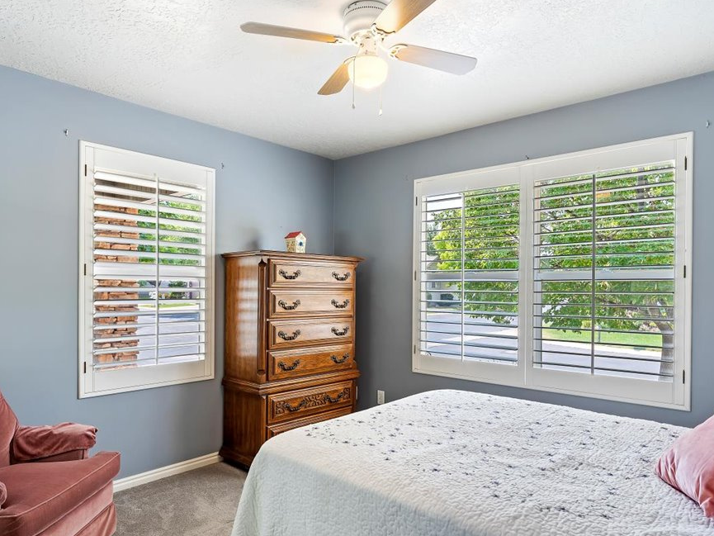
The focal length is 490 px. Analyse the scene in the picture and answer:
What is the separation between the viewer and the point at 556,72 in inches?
115

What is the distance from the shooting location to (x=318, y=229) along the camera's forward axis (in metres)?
4.75

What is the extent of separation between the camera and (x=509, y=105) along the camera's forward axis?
345 cm

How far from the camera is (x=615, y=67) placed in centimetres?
286

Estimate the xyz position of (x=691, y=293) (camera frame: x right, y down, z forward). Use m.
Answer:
(1.96, 0.15, 2.92)

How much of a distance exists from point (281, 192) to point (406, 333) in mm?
1666

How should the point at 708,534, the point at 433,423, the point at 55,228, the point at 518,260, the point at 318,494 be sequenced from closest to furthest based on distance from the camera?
1. the point at 708,534
2. the point at 318,494
3. the point at 433,423
4. the point at 55,228
5. the point at 518,260

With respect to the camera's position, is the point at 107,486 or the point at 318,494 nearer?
the point at 318,494

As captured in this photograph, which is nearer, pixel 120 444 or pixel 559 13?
pixel 559 13

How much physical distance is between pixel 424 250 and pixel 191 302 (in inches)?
75.6

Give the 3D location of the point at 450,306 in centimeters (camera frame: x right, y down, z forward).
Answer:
(75, 32, 396)

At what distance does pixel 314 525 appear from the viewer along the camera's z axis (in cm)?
169

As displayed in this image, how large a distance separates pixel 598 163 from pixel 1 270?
3.75 metres

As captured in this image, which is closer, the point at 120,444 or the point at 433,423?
the point at 433,423

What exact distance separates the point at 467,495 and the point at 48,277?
2.77 metres

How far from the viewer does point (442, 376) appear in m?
3.99

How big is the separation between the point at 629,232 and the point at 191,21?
109 inches

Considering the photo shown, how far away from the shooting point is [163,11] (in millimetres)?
2279

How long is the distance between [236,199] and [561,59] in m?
2.53

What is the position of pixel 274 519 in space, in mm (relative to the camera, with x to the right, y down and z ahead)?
(-315, 956, 1830)

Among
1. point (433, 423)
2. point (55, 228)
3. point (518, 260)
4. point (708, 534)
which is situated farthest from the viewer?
point (518, 260)

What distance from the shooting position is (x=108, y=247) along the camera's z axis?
3.22 metres

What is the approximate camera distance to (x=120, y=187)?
11.0 feet
